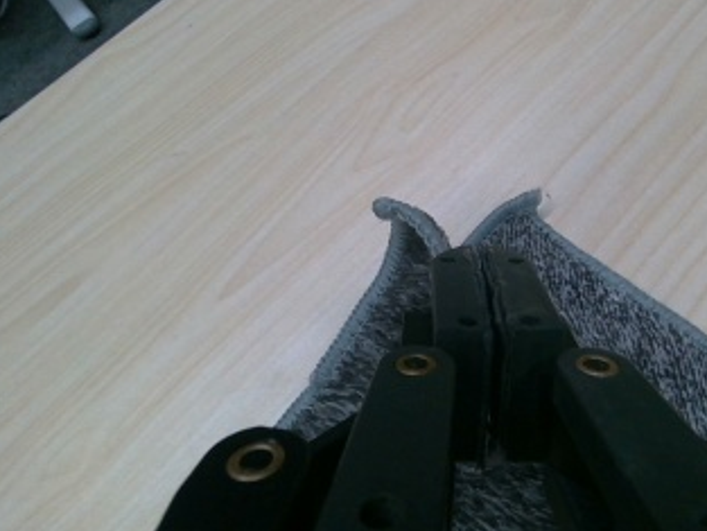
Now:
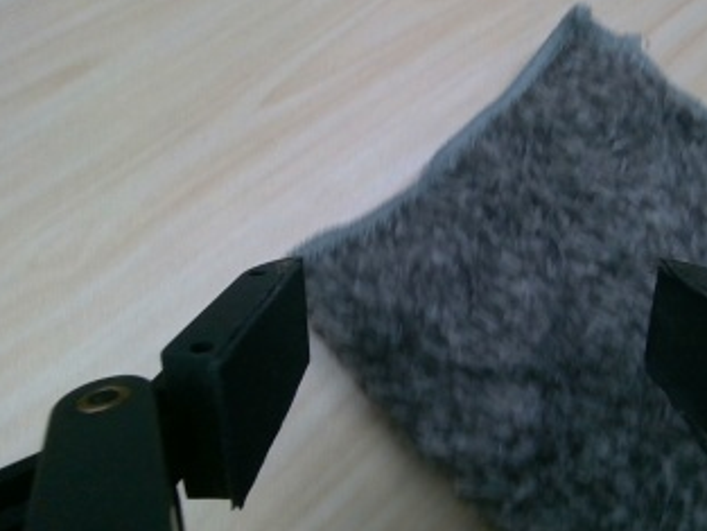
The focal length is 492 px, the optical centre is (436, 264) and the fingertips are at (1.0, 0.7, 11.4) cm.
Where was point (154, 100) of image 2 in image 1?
[133, 305]
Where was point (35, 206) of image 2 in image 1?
[44, 419]
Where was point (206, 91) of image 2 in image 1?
[174, 291]
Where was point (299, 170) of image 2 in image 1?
[255, 358]
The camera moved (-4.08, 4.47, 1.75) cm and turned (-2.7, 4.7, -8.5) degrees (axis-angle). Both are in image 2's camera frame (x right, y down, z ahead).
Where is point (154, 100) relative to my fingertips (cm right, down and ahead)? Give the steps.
In image 1: (133, 305)
Lens distortion: small
Corrected for the turn = (133, 305) rotated by (2.7, -4.7, 8.5) degrees = (73, 233)
Parallax in y = 233 − 100 = 133 px
Pixels from centre = 233 − 264 = -31 px
Depth = (focal length × move down − pixels from centre × move ahead) ÷ parallax = (492 × 4.47 − (-31) × 1.75) ÷ 133 = (2199.24 − (-54.25)) ÷ 133 = 2253.49 ÷ 133 = 16.9 cm
Right of the camera = (x − centre x) × depth ÷ focal length = (154 − 436) × 16.9 ÷ 492 = -9.7 cm
Down from the camera = (y − centre y) × depth ÷ focal length = (100 − 264) × 16.9 ÷ 492 = -5.6 cm
From the fingertips = (right, down, depth) − fingertips = (-9.7, -5.6, 16.9) − (1.0, 0.7, 11.4) = (-10.7, -6.3, 5.5) cm
Between the fingers? no
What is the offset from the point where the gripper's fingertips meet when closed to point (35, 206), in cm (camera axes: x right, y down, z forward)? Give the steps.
In image 1: (44, 419)
Lens distortion: small
Corrected for the turn = (44, 419) rotated by (2.7, -4.7, 8.5) degrees = (-40, 338)
Parallax in y = 338 − 206 = 132 px
Pixels from centre = 338 − 264 = 74 px
Depth = (focal length × move down − pixels from centre × move ahead) ÷ parallax = (492 × 4.47 − 74 × 1.75) ÷ 132 = (2199.24 − 129.5) ÷ 132 = 2069.74 ÷ 132 = 15.7 cm
Right of the camera ≈ -13.0 cm
Down from the camera ≈ -1.9 cm
From the fingertips = (right, down, depth) − fingertips = (-13.0, -1.9, 15.7) − (1.0, 0.7, 11.4) = (-14.0, -2.6, 4.3) cm
Between the fingers? no
